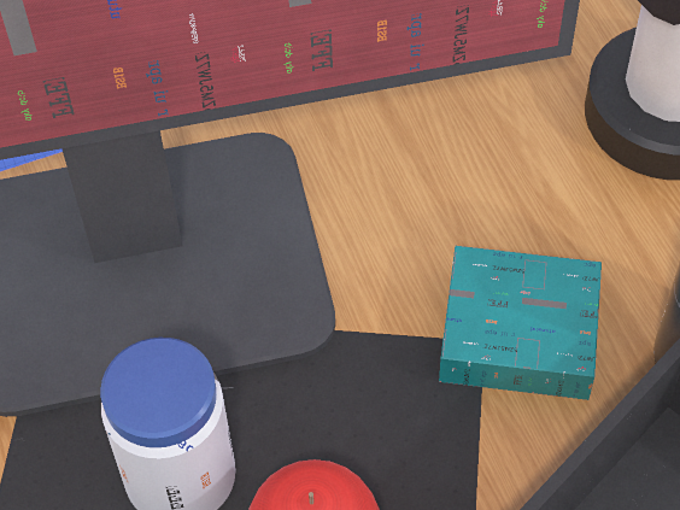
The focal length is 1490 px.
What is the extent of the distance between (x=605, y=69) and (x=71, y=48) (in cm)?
37.9

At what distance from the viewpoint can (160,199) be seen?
880 mm

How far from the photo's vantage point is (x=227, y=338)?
88.8 cm

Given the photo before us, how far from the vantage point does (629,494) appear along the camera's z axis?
0.835 m

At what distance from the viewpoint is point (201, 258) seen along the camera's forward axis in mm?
919

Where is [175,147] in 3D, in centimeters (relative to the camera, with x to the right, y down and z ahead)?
(-10.7, -7.0, 96.7)

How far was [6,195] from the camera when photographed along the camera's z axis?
948 mm

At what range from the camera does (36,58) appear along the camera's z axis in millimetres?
744

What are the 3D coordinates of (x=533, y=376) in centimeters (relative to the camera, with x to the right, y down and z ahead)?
(11.2, 7.0, 85.7)

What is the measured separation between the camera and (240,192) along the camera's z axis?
0.946 m

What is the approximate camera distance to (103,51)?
2.460 ft
